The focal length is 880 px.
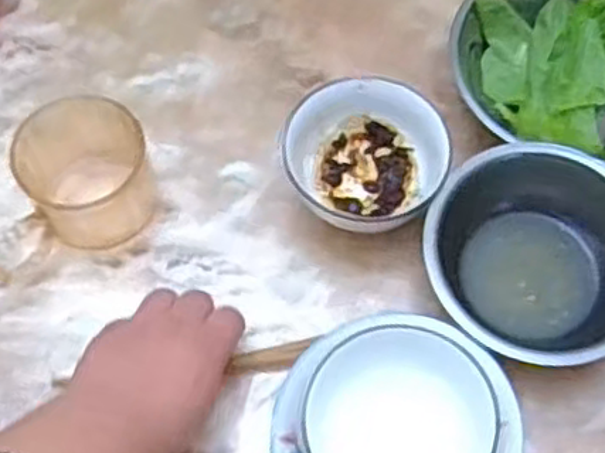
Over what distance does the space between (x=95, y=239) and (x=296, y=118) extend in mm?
156

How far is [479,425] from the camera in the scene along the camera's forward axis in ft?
1.639

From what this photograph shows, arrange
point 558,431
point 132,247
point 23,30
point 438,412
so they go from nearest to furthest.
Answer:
1. point 438,412
2. point 558,431
3. point 132,247
4. point 23,30

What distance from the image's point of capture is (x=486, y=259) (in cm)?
60.2

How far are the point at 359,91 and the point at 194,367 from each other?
0.229m

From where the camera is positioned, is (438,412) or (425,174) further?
(425,174)

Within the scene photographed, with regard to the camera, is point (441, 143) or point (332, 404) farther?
point (441, 143)

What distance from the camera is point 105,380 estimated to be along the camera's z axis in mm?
476

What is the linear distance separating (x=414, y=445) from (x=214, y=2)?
0.390 meters

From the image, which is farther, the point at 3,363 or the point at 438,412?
the point at 3,363

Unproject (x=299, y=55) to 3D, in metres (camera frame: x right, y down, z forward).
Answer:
(-0.002, -0.132, 0.685)

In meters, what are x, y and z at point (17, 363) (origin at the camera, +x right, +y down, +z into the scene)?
(-0.184, 0.089, 0.594)

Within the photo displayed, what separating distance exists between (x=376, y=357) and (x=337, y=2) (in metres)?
0.319

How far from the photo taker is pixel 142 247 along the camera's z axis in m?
0.621

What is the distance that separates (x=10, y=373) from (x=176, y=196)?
159 mm

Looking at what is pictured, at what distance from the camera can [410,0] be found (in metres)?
0.705

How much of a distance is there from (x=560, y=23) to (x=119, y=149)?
339 millimetres

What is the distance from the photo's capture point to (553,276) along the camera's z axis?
0.599 meters

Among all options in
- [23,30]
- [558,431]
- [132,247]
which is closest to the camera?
[558,431]

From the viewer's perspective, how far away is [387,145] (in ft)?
2.078

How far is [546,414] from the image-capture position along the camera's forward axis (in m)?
0.562

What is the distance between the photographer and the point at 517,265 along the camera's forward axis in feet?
1.977

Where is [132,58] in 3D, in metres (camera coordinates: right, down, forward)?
(-0.129, -0.128, 0.690)
